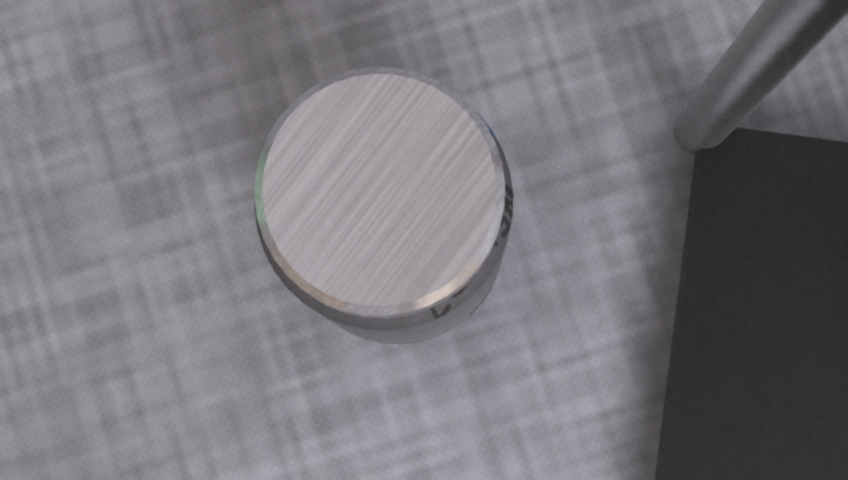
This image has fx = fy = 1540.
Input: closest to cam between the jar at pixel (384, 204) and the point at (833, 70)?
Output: jar at pixel (384, 204)
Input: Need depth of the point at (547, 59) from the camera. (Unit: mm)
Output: 452
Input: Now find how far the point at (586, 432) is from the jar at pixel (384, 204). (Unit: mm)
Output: 131
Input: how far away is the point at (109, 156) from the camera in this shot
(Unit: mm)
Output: 452
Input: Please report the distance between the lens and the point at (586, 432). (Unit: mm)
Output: 440
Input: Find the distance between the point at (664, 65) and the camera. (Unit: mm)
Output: 451
